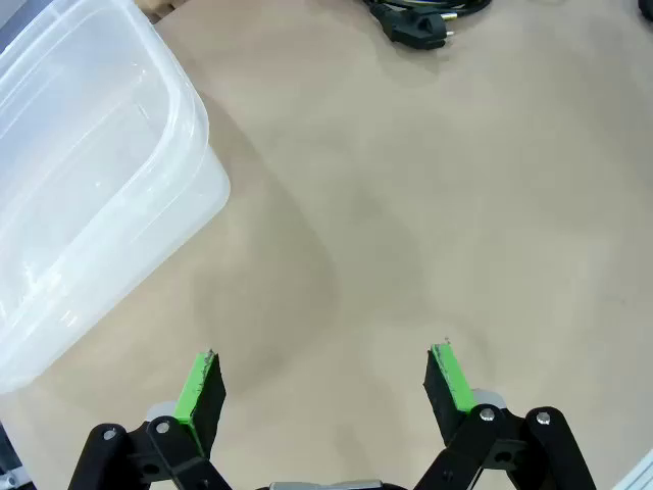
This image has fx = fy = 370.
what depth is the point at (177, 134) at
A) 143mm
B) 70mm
A)
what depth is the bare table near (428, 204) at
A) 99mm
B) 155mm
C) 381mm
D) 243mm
D)
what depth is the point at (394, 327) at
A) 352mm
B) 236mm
B)
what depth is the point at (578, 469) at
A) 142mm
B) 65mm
B)
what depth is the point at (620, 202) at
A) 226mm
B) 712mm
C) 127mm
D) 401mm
A)
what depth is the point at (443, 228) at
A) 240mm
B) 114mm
A)
